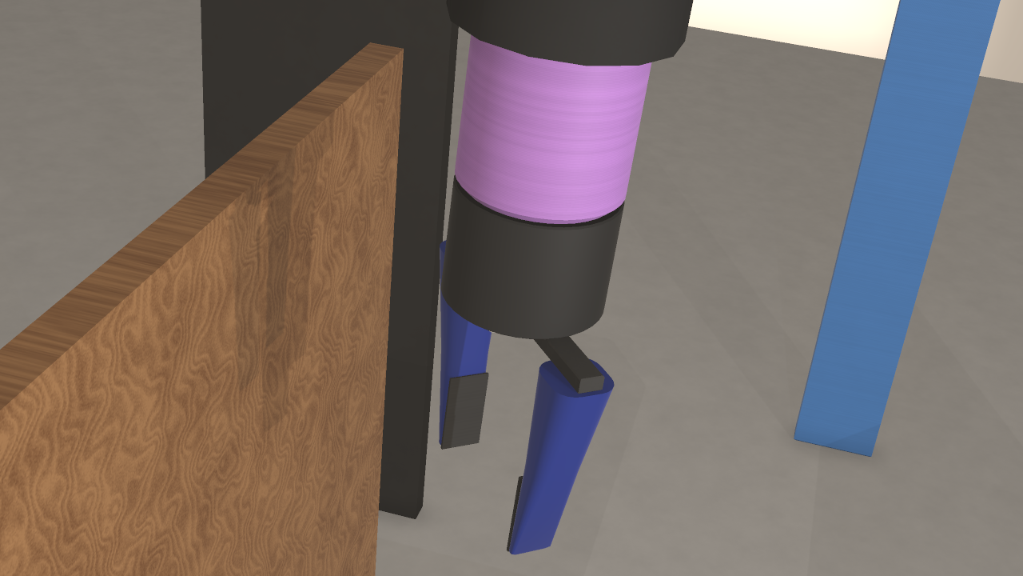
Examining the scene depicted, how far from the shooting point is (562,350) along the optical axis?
44.5 cm

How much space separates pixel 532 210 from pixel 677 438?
1.874m

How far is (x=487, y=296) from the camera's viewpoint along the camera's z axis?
1.457 ft

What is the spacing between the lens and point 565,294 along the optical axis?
1.452 ft

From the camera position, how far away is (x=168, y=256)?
49.9 centimetres

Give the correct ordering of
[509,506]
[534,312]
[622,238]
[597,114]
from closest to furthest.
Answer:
[597,114] < [534,312] < [509,506] < [622,238]

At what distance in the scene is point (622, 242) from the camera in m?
2.891

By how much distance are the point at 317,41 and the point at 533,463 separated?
4.253 feet

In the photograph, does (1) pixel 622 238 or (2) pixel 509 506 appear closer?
(2) pixel 509 506

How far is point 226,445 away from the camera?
0.594 meters

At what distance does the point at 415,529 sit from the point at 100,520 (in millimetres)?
1523

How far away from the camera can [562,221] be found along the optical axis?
428 mm

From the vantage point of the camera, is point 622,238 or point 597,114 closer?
point 597,114

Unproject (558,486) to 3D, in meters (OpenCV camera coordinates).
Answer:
(0.017, 0.071, 0.467)

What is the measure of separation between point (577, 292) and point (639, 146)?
2.977 m

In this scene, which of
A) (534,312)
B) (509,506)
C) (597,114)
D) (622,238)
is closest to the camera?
(597,114)

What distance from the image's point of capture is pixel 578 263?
0.438 meters

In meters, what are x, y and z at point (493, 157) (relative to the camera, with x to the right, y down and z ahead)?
(-0.006, -0.042, 0.421)

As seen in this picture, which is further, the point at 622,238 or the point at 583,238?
the point at 622,238

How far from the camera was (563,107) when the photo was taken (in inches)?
15.99

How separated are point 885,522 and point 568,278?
71.12 inches

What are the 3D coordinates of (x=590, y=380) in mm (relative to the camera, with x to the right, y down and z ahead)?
(26, 31, 433)

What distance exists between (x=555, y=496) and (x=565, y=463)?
0.062ft
